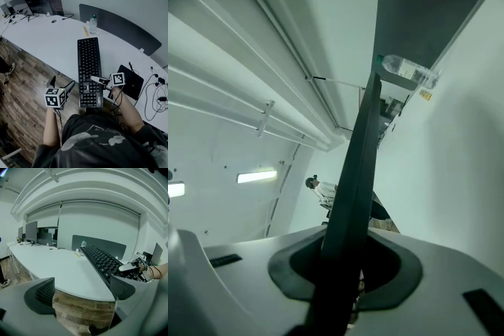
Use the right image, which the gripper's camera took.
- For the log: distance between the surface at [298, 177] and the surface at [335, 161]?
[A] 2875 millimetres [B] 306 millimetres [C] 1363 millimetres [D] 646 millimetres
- [C]
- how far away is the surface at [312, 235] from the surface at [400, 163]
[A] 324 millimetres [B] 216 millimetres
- [A]
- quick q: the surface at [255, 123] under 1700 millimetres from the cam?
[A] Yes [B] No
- [A]
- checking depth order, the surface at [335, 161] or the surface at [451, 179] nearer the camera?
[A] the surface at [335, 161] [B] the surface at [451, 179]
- [B]
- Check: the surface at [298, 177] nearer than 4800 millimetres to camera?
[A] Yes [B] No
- [A]
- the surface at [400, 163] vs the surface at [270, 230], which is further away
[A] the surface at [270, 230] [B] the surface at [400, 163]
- [A]
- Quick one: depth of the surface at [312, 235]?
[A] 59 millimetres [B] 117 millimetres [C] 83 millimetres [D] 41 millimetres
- [C]
